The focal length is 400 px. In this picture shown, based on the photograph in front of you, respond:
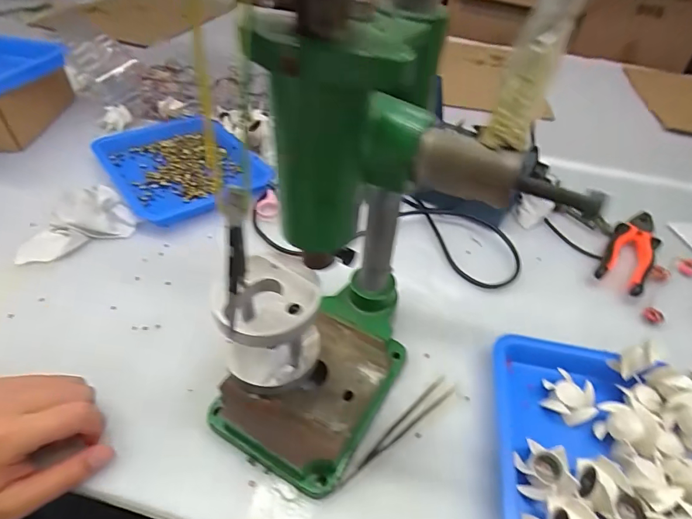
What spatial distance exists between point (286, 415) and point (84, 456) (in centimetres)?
14.2

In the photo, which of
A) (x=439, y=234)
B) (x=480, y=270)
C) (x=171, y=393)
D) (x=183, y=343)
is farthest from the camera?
(x=439, y=234)

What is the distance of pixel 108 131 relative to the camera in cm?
63.9

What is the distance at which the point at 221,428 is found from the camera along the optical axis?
0.321 metres

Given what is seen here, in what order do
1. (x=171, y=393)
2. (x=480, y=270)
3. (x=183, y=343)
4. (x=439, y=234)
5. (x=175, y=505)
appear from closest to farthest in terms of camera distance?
(x=175, y=505) < (x=171, y=393) < (x=183, y=343) < (x=480, y=270) < (x=439, y=234)

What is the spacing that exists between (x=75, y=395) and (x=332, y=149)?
0.264 m

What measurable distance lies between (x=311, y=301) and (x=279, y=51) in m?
0.173

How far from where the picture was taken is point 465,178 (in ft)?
0.583

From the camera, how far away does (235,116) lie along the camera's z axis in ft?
2.062

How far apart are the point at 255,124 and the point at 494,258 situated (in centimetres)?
38.8

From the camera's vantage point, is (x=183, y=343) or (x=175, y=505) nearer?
(x=175, y=505)

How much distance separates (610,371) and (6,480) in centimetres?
47.1

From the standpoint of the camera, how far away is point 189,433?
1.061 feet

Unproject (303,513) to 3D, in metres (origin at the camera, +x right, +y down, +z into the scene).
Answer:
(-0.030, 0.181, 0.291)

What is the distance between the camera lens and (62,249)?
461 millimetres

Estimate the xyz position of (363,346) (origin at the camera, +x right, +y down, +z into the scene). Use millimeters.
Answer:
(16, 76, 356)

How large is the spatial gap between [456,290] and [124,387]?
1.094 feet

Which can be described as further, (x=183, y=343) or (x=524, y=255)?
(x=524, y=255)

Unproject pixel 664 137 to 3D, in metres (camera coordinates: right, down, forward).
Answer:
(0.603, -0.231, 0.738)

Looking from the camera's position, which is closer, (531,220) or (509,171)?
(509,171)

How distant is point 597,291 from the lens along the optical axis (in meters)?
0.453

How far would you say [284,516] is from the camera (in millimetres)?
289

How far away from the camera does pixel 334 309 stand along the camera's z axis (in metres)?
0.388
